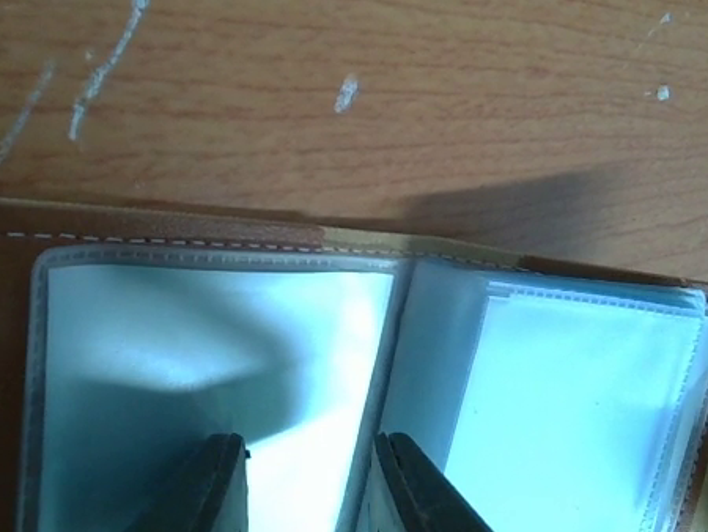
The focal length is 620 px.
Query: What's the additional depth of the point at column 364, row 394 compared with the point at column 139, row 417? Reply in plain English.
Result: That's about 2.9 centimeters.
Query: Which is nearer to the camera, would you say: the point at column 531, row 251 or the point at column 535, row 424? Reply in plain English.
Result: the point at column 535, row 424
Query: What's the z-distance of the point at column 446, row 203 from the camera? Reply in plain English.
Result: Roughly 11.9 centimeters.
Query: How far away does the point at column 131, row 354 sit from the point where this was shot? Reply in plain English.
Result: I'd estimate 8.1 centimeters.
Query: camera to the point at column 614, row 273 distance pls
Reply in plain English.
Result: I'd estimate 12.4 centimeters.
